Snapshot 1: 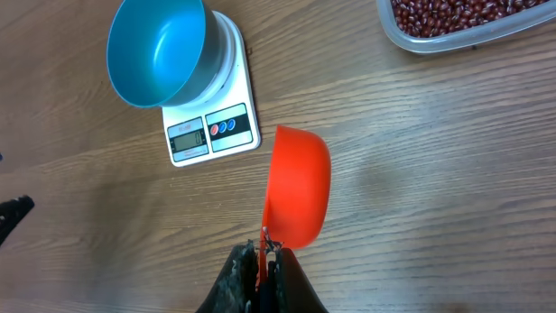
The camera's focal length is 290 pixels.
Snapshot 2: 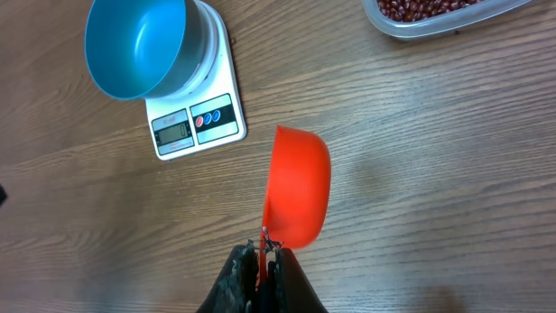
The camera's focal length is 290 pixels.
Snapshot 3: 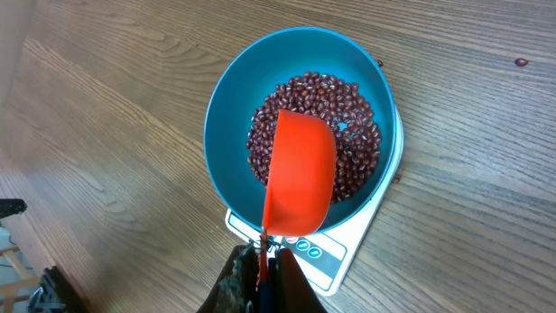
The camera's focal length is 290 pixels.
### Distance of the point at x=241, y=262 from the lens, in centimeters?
8 centimeters

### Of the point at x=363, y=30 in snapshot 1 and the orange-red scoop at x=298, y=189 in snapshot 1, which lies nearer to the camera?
The orange-red scoop at x=298, y=189 in snapshot 1

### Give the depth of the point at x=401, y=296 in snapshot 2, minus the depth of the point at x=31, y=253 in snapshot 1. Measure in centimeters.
-29 centimeters

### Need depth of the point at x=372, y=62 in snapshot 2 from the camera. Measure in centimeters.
34 centimeters

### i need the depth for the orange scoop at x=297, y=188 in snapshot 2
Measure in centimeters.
12 centimeters

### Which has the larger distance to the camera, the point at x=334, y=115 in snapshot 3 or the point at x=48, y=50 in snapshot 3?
The point at x=48, y=50 in snapshot 3

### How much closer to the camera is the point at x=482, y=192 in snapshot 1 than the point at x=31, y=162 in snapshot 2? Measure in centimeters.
29 centimeters

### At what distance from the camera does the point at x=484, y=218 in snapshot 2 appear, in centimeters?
29 centimeters

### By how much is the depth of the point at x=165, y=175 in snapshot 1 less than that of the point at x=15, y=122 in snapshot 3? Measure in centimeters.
21 centimeters

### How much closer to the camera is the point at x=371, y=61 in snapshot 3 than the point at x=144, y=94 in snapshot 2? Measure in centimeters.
13 centimeters

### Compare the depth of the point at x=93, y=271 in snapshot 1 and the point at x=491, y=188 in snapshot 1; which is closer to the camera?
The point at x=491, y=188 in snapshot 1

